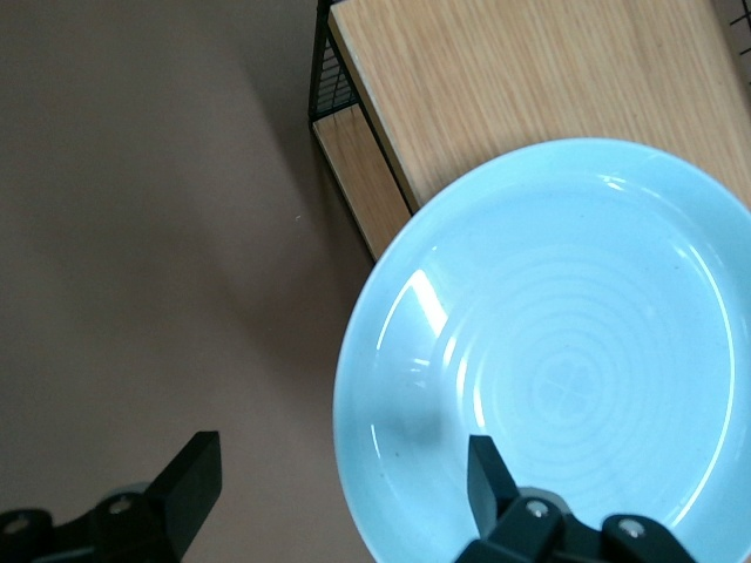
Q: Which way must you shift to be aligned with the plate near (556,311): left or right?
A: Looks like right.
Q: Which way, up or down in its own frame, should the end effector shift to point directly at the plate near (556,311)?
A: You'd move up.
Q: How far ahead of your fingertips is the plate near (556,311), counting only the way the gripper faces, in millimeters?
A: Looks like 6 mm.
